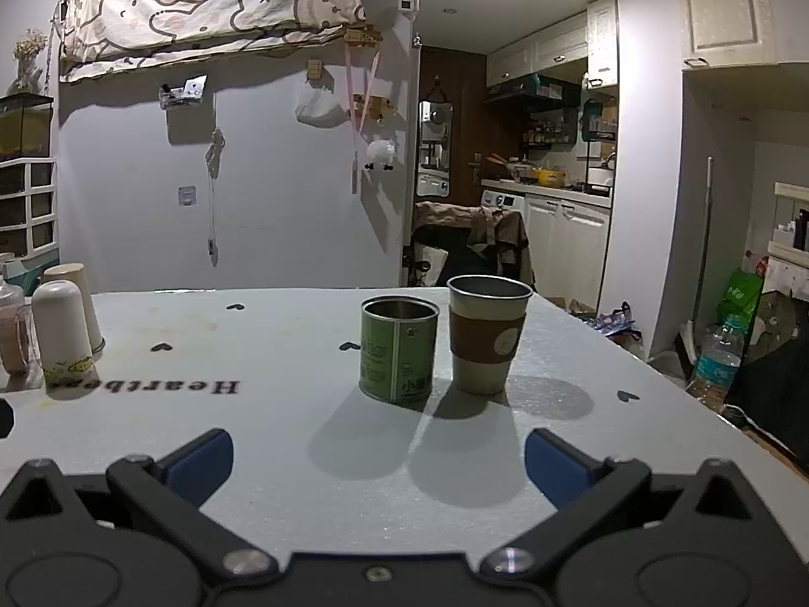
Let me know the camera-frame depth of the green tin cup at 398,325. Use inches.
The depth is 15.3 inches.
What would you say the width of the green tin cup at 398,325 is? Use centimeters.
6.6 centimeters
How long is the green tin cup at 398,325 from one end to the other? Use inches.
Approximately 4.0 inches.
